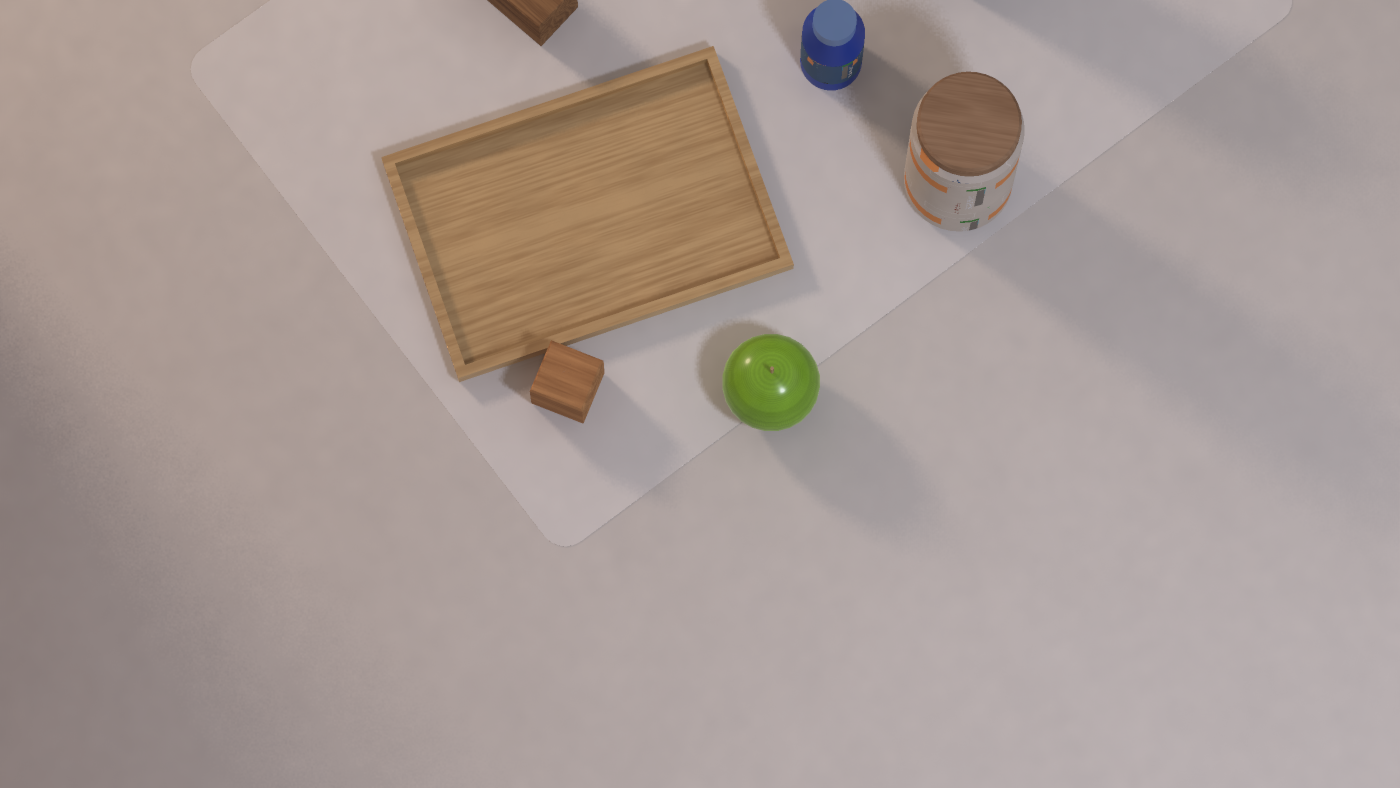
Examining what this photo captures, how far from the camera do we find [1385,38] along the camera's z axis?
10.904 ft

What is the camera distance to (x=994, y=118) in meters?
3.156

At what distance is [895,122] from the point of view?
10.854 feet

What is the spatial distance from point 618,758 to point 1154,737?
1.198 feet

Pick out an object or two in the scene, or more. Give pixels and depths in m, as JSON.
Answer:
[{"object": "jar", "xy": [963, 151], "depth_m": 3.151}, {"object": "tray", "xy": [587, 213], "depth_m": 3.290}]

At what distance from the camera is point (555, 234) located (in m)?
3.286

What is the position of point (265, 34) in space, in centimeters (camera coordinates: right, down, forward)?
(-30.6, -25.4, 332.3)

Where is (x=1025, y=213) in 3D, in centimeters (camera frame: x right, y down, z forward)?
(22.8, -12.6, 329.4)

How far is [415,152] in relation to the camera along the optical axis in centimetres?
329.0

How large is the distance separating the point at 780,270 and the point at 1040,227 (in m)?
0.185

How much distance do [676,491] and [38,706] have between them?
460 millimetres

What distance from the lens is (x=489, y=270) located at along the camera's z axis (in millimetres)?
3280

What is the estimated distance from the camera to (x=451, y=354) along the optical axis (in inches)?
128.21

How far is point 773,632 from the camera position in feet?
10.579

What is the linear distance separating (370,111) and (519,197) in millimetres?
123
